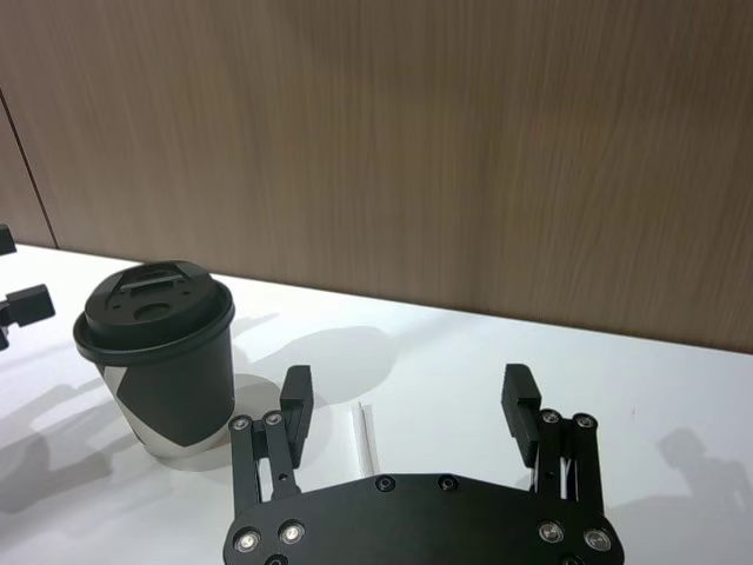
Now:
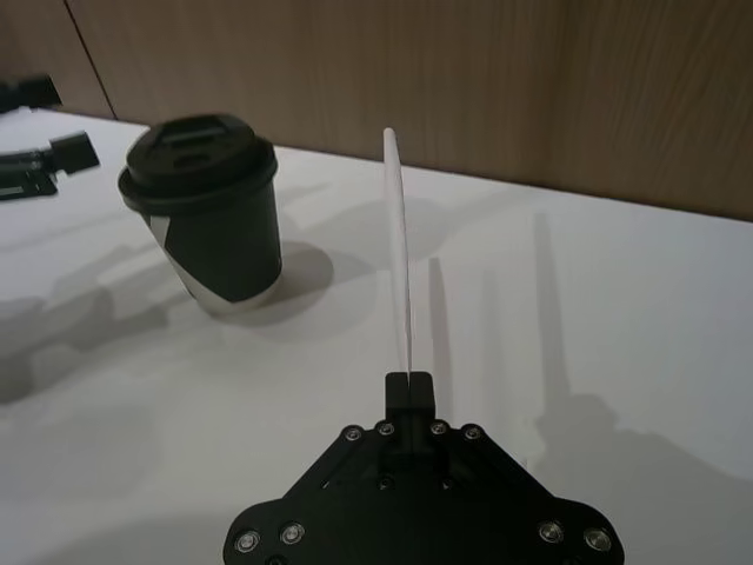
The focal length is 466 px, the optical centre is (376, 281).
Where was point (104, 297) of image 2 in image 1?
[38, 445]
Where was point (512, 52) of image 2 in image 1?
[441, 201]
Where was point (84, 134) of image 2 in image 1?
[42, 286]
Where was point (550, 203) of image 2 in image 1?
[483, 327]
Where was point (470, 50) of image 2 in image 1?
[404, 198]
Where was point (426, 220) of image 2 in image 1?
[372, 348]
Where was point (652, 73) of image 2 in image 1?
[557, 221]
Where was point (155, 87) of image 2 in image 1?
[103, 219]
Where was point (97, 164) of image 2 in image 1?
[52, 314]
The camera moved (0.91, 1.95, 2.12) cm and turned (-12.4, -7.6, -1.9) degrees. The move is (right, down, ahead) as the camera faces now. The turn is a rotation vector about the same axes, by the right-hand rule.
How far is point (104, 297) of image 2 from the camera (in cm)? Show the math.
Match in image 1: (38, 445)
Lens distortion: small
Without the rotation = (38, 445) rotated by (12.4, 7.6, 1.9) degrees = (134, 321)
Disparity in x = 134 - 104 = 30 px
Pixels from centre = 134 - 376 = -242 px
Depth = (focal length · move right - pixels from centre · move ahead) / disparity = (466 · 0.91 - (-242) · 2.12) / 30 = (424.06 - (-513.04)) / 30 = 937.1 / 30 = 31.2 cm
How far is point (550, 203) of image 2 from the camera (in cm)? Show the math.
Match in image 1: (483, 327)
Lens distortion: small
Without the rotation = (483, 327) rotated by (12.4, 7.6, 1.9) degrees = (551, 230)
Disparity in y = 230 - 203 = 27 px
Pixels from centre = 230 - 281 = -51 px
Depth = (focal length · move down - pixels from centre · move ahead) / disparity = (466 · 1.95 - (-51) · 2.12) / 27 = (908.7 - (-108.12)) / 27 = 1016.82 / 27 = 37.7 cm
